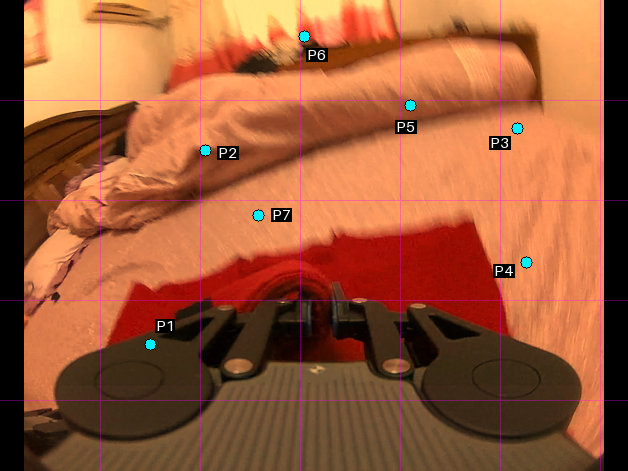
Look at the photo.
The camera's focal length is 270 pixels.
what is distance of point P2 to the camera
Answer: 582mm
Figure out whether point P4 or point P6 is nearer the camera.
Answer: point P4
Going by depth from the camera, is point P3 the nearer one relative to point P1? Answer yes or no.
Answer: no
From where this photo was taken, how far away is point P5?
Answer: 574mm
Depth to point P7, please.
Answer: 481mm
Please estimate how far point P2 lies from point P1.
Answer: 605mm
